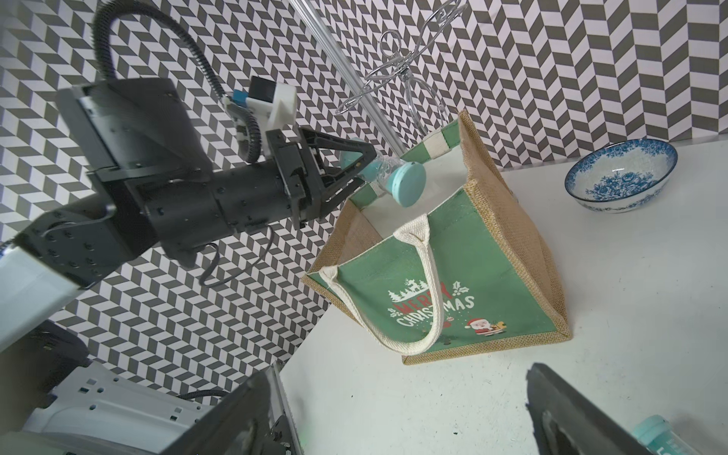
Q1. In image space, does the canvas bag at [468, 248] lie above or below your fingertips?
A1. The canvas bag at [468, 248] appears above the fingertips in the photo.

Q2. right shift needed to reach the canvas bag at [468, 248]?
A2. yes

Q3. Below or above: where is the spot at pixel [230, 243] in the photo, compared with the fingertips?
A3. In the photo, the spot at pixel [230, 243] is above the fingertips.

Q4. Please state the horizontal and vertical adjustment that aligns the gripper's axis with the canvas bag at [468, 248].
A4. It's 0.083 m to the right and 0.033 m down.

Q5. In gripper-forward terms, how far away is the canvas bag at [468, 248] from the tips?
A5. Estimated 0.158 m.

